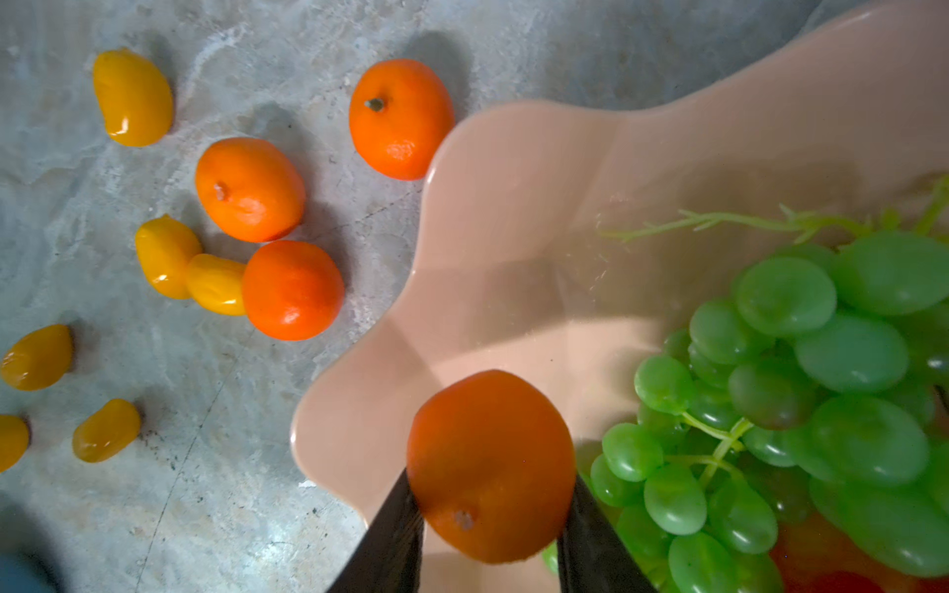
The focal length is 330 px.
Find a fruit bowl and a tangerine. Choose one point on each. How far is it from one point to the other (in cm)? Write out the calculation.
Fruit bowl: pixel (539, 299), depth: about 13.2 cm
Tangerine: pixel (489, 458), depth: about 7.0 cm
Difference in the image plane: about 3.7 cm
Depth difference = 13.2 - 7.0 = 6.2 cm
Straight-line distance = sqrt(difference in the image plane^2 + depth difference^2) = sqrt(3.7^2 + 6.2^2) = 7.2 cm
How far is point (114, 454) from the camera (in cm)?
19.9
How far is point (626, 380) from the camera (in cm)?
14.5
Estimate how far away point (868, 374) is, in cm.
7.5
